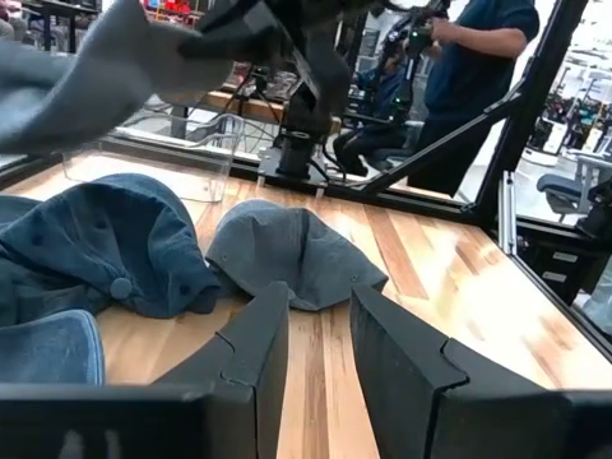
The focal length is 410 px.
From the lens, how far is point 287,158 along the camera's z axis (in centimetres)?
74.4

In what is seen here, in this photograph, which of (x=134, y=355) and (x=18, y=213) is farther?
(x=18, y=213)

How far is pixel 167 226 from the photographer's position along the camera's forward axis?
1.226 ft

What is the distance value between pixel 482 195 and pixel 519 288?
0.803 feet

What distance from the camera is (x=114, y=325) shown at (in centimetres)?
33.3

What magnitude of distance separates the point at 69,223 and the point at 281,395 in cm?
32.1

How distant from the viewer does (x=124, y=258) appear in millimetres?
361

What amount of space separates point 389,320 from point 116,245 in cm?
33.2

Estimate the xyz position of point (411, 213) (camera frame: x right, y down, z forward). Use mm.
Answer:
(193, -29, 771)

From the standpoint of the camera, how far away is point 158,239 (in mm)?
367

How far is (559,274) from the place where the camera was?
0.747 m

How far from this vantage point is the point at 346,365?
13.96 inches

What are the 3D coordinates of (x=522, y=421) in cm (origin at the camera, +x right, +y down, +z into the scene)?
(2.1, 1.9, 4.1)

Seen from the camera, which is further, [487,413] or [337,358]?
[337,358]

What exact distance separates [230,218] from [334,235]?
0.116 meters

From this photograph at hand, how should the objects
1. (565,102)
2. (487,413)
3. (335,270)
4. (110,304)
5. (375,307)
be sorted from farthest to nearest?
(565,102) → (335,270) → (110,304) → (375,307) → (487,413)

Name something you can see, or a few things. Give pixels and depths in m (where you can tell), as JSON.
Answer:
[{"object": "dark blue hat", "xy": [72, 249], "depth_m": 0.328}, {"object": "grey-blue hat", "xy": [293, 256], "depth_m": 0.431}, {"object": "person", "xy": [478, 64]}, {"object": "raised grey hat", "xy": [72, 69]}]

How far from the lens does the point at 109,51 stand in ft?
0.927
